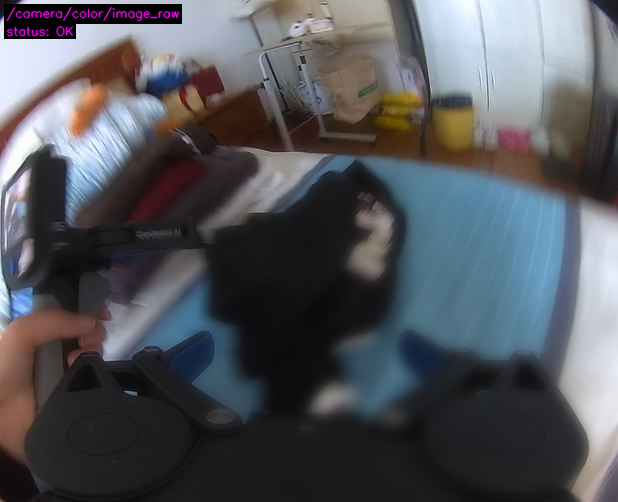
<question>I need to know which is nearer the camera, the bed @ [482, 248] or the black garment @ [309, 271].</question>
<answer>It's the black garment.</answer>
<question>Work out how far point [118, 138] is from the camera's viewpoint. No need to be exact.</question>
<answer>About 55 cm from the camera.</answer>
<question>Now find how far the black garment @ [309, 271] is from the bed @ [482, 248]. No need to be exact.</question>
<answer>They're about 25 cm apart.</answer>
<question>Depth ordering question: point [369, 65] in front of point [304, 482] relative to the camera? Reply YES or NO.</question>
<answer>NO.</answer>
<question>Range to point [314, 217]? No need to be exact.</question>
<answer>35 cm, roughly.</answer>
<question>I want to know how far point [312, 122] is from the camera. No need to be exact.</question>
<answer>It's roughly 160 cm from the lens.</answer>
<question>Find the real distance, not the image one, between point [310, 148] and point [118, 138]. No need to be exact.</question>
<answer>That's roughly 115 cm.</answer>
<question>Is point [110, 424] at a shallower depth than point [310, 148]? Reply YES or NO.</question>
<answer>YES.</answer>
